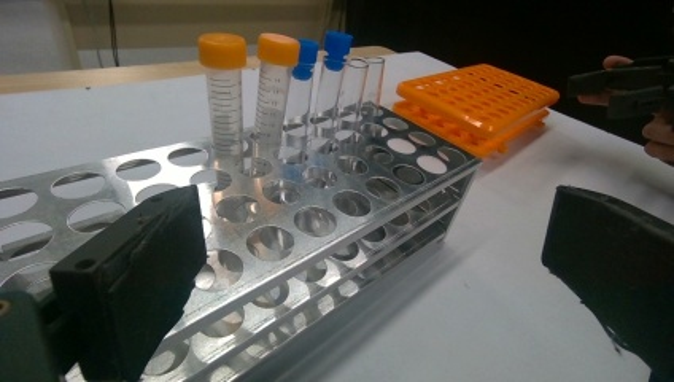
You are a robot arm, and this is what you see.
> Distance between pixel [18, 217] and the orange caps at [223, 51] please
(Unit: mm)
Best guess: 100 millimetres.
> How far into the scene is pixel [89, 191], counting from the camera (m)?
Its depth is about 0.243 metres.
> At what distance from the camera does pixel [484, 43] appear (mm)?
I'd estimate 1215 millimetres.
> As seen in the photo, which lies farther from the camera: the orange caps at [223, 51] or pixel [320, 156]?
Probably pixel [320, 156].
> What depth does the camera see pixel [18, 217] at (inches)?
Maybe 5.0 inches.
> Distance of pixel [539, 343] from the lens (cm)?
Estimated at 21.1 centimetres.
